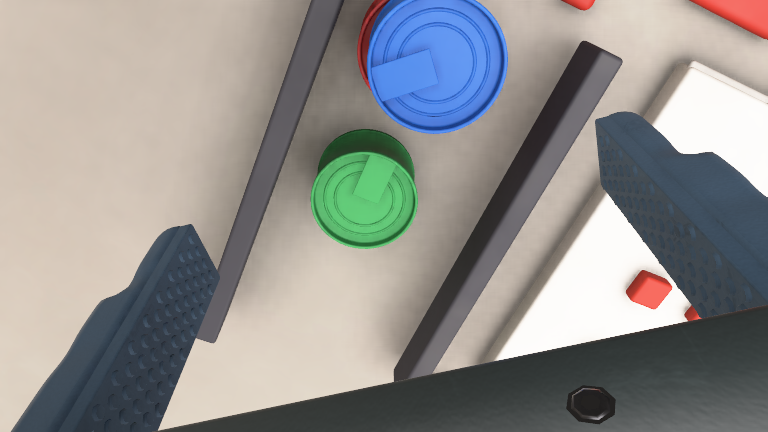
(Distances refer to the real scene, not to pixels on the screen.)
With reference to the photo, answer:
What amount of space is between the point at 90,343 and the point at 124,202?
0.22m

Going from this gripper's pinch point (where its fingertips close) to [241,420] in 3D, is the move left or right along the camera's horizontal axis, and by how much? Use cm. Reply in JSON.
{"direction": "left", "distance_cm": 2.0}

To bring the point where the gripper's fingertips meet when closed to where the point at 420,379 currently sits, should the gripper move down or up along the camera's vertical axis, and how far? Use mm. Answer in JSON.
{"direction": "down", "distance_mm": 23}

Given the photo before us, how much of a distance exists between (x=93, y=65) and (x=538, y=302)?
0.900 feet

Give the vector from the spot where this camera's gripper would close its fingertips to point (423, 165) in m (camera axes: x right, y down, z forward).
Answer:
(0.019, -0.025, 0.153)

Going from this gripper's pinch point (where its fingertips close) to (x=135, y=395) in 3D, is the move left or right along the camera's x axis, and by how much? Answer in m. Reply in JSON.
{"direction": "left", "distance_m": 0.053}

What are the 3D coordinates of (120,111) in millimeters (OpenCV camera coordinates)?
(-139, -55, 291)

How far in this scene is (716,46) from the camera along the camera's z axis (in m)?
0.28

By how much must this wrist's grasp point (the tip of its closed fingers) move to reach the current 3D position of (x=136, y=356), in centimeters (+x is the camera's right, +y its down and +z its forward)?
(-5.5, 3.3, -3.6)

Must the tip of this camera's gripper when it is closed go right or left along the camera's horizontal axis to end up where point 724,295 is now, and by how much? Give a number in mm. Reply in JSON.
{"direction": "right", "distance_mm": 53}

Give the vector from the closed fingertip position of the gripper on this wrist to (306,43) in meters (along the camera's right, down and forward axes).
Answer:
(-0.035, -0.069, 0.081)

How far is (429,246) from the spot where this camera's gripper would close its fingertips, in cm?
17.9

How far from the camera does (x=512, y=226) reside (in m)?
0.27

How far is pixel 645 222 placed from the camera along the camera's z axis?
12.0 centimetres

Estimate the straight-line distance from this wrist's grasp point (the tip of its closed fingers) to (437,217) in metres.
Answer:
0.17

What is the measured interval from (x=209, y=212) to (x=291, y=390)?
141 mm

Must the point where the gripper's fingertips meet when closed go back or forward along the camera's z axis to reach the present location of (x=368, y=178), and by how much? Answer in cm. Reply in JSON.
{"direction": "forward", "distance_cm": 11.9}

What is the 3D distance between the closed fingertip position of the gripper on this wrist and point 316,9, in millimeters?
115

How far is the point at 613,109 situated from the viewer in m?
0.29

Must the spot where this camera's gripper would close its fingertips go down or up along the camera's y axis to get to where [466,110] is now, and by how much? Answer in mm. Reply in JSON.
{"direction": "up", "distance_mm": 39}
